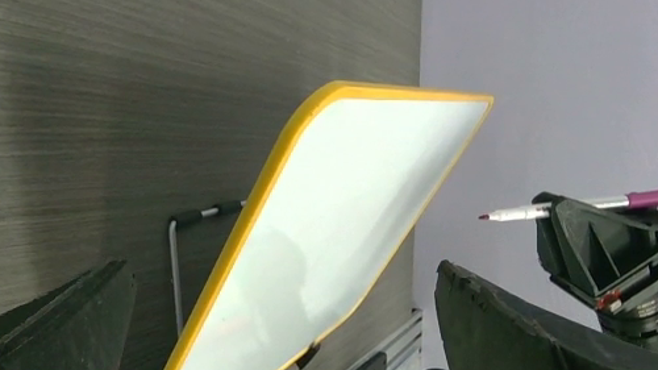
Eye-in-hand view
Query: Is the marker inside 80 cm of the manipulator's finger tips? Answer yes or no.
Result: yes
